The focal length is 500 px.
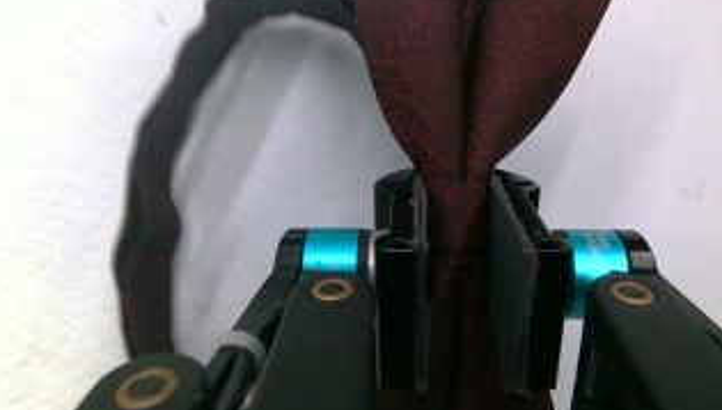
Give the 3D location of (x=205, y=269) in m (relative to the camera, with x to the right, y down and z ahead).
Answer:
(-0.041, 0.017, 0.136)

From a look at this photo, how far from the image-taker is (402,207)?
8.7 cm

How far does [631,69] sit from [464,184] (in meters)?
0.080

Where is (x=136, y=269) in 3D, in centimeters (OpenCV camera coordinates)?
(-5.9, 1.7, 13.8)

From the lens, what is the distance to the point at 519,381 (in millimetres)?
79

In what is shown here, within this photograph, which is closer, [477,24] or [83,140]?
[477,24]

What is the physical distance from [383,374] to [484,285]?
25 millimetres

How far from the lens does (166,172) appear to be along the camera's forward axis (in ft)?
0.464

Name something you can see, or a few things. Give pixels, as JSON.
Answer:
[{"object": "bow tie", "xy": [475, 60]}]

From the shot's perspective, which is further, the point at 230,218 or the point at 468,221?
the point at 230,218

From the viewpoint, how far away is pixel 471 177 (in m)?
0.090

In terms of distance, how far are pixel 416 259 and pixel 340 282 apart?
12 millimetres

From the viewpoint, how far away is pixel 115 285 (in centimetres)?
13.8

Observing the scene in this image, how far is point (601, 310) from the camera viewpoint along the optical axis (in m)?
0.065

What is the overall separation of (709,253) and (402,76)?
0.100 metres

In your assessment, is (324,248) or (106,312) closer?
(324,248)

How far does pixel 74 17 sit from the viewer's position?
151mm

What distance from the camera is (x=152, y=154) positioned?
0.142 meters
